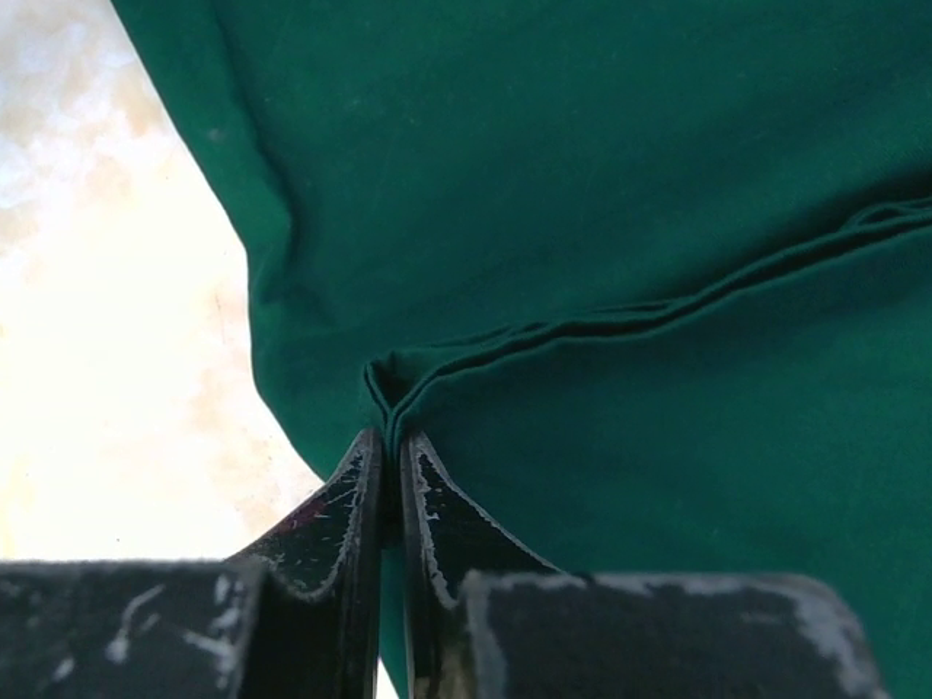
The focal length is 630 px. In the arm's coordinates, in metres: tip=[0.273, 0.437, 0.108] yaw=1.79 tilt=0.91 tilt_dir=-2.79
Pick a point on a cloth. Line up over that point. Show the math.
Cloth: pixel (405, 386)
Spot straight below the gripper: (433, 418)
Offset right in the image ≈ -0.002 m
Offset up in the image ≈ 0.012 m
Image right, in the arm's axes = (cos(yaw), sin(yaw)) = (cos(1.79), sin(1.79)) = (-0.217, 0.976)
Image up, in the arm's axes = (-sin(yaw), cos(yaw)) = (-0.976, -0.217)
Move = offset right × image right + offset up × image up = -0.002 × (-0.217, 0.976) + 0.012 × (-0.976, -0.217) = (-0.011, -0.005) m
Target = tip + move = (0.273, 0.437) + (-0.011, -0.005) = (0.262, 0.432) m
Distance to move = √((-0.011)² + (-0.005)²) = 0.012 m
Lined up already (within 0.02 m)? 0.012 < 0.02, so yes
